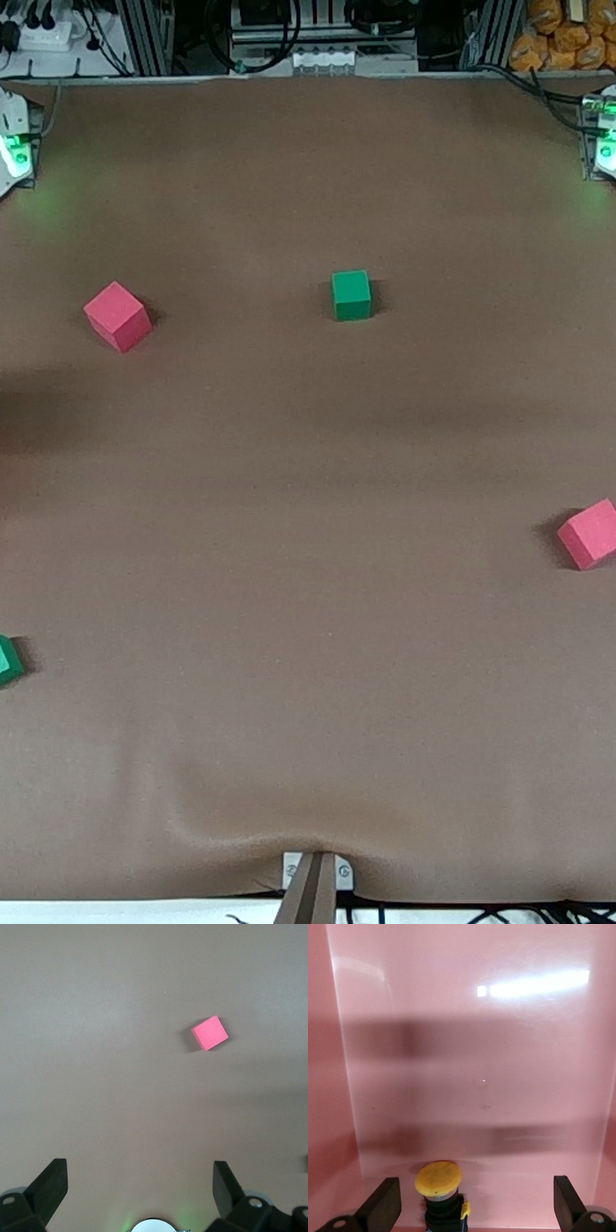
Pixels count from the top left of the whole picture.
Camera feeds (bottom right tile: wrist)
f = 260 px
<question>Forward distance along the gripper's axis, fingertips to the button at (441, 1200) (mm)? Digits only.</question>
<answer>43</answer>
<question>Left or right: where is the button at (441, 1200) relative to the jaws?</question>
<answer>left</answer>
